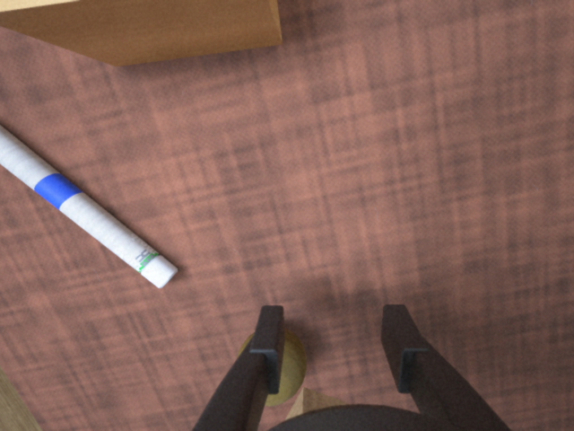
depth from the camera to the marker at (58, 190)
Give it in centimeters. Maybe 15.2 centimeters.
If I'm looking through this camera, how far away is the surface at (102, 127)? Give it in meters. Roughly 0.154 meters.
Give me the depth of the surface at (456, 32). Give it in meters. Roughly 0.125 meters.
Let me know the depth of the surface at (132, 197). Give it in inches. Roughly 6.4 inches.
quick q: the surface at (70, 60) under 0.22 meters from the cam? yes
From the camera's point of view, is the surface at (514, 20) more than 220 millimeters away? no
